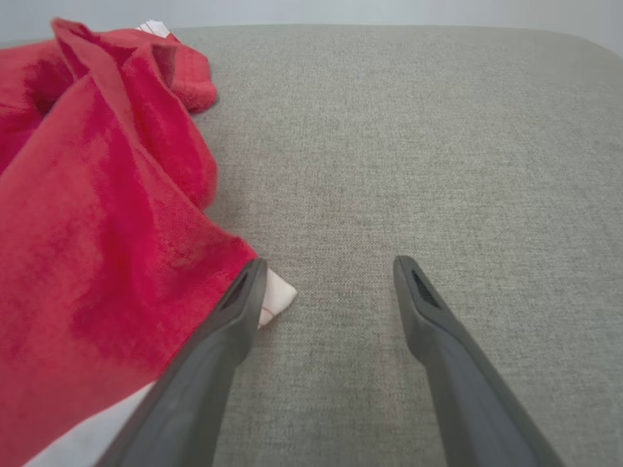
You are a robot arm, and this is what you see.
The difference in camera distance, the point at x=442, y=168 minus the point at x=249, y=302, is 0.066 m.
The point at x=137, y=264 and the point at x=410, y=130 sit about 0.148 m from each other.
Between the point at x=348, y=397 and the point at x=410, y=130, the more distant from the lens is the point at x=410, y=130.
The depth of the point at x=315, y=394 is 0.100 m.
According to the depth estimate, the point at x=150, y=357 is 0.096 m from the camera.
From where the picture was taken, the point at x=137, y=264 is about 0.098 m away.
